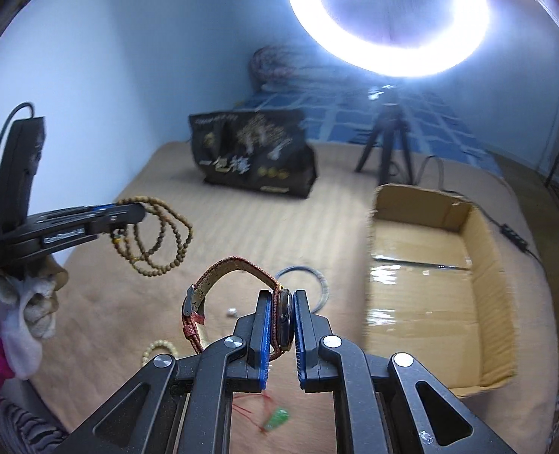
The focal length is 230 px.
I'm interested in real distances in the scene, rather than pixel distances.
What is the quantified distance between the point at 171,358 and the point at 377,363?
7.2cm

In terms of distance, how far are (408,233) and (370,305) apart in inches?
5.21

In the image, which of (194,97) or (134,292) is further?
(194,97)

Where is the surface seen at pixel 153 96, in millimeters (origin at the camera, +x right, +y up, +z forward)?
(-374, 390, 531)

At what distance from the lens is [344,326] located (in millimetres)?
231

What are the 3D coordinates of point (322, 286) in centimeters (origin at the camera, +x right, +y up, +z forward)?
(5.2, -7.2, 27.1)

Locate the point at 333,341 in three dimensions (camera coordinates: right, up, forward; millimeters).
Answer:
(20, -42, 75)

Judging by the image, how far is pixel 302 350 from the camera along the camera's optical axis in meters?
0.073

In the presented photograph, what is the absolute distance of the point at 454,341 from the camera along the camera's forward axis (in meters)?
0.182

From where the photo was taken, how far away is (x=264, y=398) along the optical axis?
18.5 cm

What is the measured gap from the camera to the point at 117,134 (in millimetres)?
459

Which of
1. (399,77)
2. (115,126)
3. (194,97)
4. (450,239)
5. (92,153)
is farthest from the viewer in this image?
(194,97)

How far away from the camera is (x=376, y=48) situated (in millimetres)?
215

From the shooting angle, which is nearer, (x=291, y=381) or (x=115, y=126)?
(x=291, y=381)

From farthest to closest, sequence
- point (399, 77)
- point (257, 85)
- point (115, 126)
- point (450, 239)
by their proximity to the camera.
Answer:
point (257, 85)
point (115, 126)
point (450, 239)
point (399, 77)

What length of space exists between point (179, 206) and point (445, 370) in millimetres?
490

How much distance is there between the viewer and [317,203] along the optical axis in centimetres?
37.9

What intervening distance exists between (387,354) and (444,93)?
1632 mm

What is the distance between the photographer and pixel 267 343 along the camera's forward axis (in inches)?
3.11

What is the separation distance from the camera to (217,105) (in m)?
0.826

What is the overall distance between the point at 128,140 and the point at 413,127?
2.799 feet

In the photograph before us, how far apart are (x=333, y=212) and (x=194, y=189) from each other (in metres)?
0.281

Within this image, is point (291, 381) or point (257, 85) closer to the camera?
point (291, 381)
